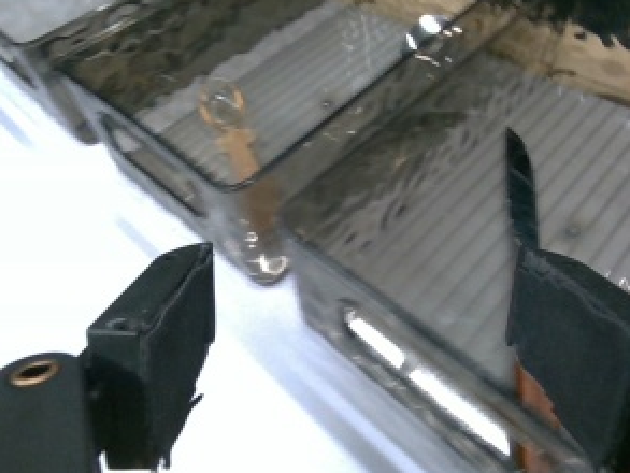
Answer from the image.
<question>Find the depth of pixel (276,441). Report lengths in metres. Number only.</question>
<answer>0.19</answer>
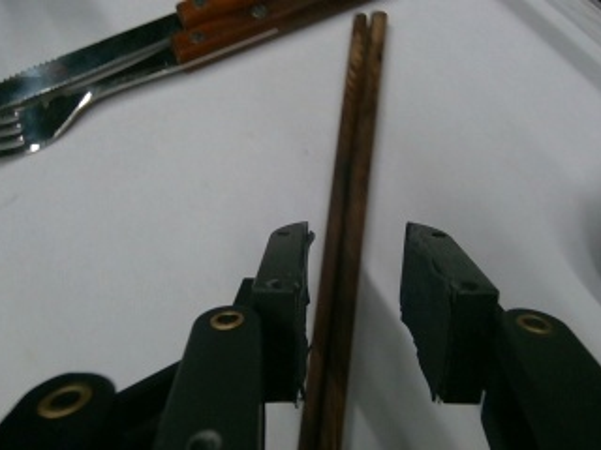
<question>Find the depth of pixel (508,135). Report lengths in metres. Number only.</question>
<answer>0.14</answer>
